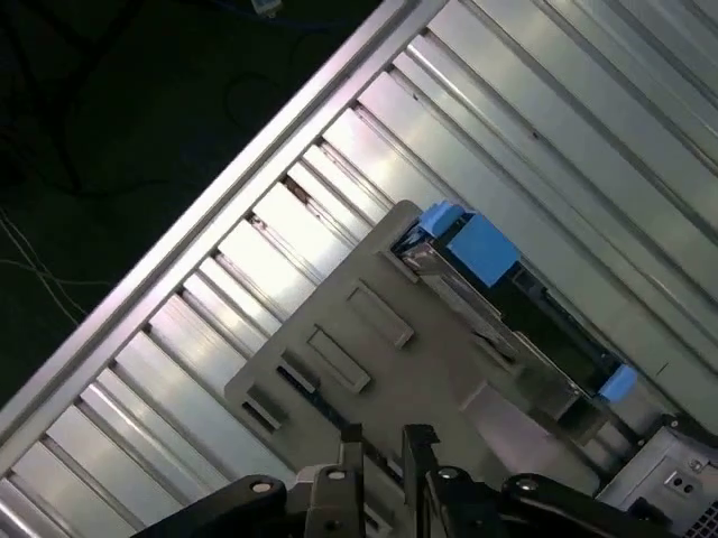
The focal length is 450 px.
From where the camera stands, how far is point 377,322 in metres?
0.333

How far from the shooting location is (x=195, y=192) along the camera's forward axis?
116.5cm

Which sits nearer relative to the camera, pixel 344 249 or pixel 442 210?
pixel 442 210

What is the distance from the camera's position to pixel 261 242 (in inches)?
13.70

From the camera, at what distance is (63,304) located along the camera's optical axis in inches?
46.11

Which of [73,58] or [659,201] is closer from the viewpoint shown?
[659,201]

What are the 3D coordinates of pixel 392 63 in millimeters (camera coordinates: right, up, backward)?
(28, 165, -348)

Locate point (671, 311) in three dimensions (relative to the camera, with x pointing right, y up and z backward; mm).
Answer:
(248, -29, -347)

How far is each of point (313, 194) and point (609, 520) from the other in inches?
11.49

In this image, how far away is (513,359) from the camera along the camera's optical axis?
0.293 meters

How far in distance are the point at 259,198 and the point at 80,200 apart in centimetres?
105.5

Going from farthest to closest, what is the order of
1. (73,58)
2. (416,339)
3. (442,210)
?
1. (73,58)
2. (416,339)
3. (442,210)

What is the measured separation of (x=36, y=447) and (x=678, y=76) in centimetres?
58.4

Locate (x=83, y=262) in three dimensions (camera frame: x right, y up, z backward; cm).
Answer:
(-72.3, 3.0, -117.1)

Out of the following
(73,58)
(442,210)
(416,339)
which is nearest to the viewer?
(442,210)

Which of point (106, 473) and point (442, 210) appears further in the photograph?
point (106, 473)

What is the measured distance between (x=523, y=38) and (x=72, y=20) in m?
1.251

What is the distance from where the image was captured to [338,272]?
0.340 m

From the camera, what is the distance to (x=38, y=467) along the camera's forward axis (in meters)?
0.346

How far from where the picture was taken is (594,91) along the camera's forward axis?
348mm

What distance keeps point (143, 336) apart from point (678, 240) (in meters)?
0.428

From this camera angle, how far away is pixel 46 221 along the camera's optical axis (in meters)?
1.169

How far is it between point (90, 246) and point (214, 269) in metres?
1.016
